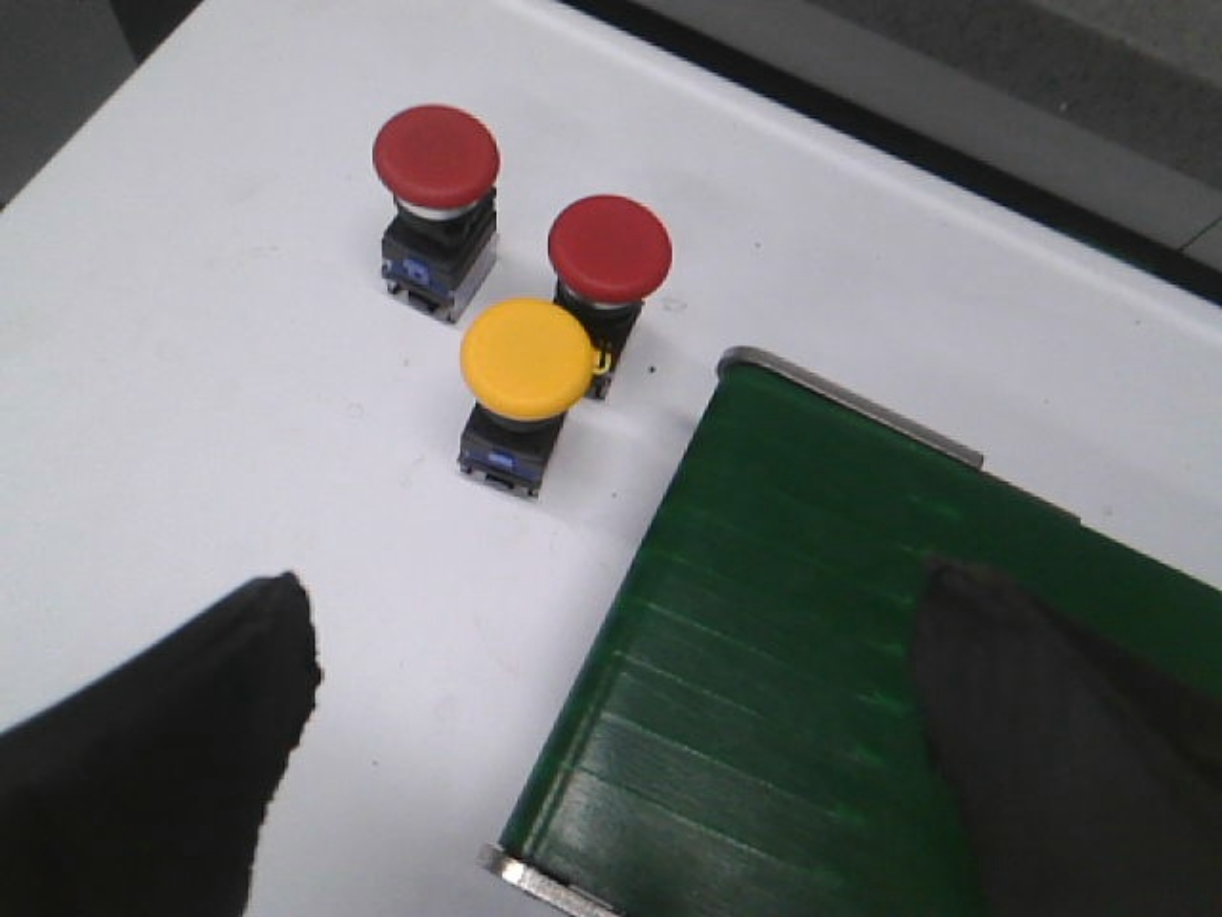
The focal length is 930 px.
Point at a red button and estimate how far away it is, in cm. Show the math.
Pixel: (434, 153)
Opposite edges: (373, 157), (499, 157)
Size in the image = 499 - 373 = 126 px
True size ≈ 3.8 cm
Depth = focal length × true size / size in the image = 930 × 3.8 / 126 = 28.0 cm
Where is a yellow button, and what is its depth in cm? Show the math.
Pixel: (527, 354)
Opposite edges: (472, 387), (584, 331)
Size in the image = √((584 - 472)² + (387 - 331)²) = 125 px
True size ≈ 3.7 cm
Depth = focal length × true size / size in the image = 930 × 3.7 / 125 = 27.5 cm
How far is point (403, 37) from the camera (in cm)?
39.8
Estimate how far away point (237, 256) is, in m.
0.35
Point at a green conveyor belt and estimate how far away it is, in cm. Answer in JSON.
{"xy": [732, 765], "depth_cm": 23.7}
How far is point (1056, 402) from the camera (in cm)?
37.3
